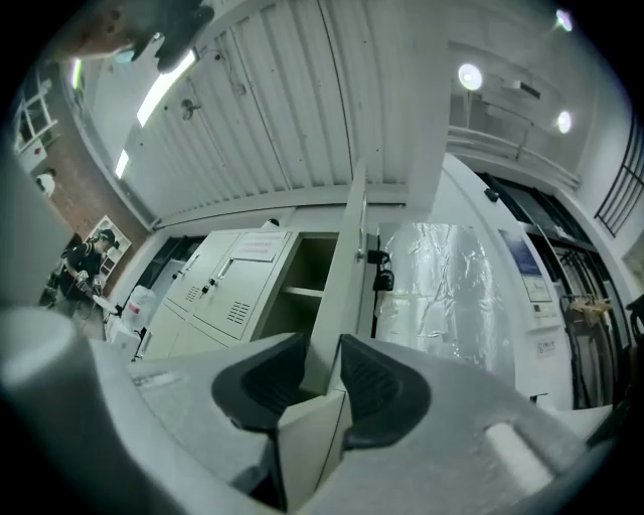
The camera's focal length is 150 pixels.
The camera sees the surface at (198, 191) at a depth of 6.5 ft.
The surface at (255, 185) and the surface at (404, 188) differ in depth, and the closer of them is the surface at (404, 188).
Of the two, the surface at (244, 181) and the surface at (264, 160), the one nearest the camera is the surface at (264, 160).
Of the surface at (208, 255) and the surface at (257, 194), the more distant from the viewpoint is the surface at (257, 194).
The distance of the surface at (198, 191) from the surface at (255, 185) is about 4.0 ft.
